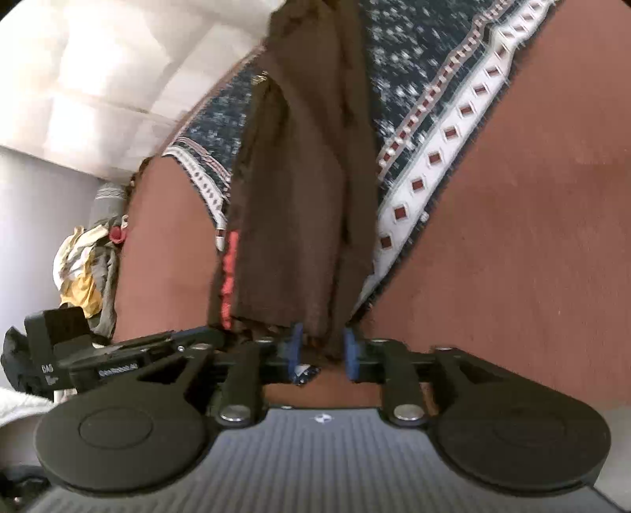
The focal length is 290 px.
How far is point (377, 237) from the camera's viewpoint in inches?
8.05

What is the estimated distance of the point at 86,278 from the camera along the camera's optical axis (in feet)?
2.132

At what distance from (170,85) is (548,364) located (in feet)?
2.973

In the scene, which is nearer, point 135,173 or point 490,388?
point 490,388

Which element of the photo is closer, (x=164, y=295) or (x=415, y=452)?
(x=415, y=452)

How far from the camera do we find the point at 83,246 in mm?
678

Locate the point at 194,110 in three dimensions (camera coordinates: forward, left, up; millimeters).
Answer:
(689, 349, 418)

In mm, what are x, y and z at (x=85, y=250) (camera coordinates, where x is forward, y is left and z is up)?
(673, 699, 30)

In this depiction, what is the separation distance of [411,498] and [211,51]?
0.794m

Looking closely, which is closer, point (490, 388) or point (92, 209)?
point (490, 388)

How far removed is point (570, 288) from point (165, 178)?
74.1 cm

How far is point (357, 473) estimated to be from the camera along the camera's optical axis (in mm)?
40

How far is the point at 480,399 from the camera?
0.055 meters

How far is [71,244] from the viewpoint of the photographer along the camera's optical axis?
0.692 m

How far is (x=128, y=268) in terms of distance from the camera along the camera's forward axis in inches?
25.37

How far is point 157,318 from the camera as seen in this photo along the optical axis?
425mm

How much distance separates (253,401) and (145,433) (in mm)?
26
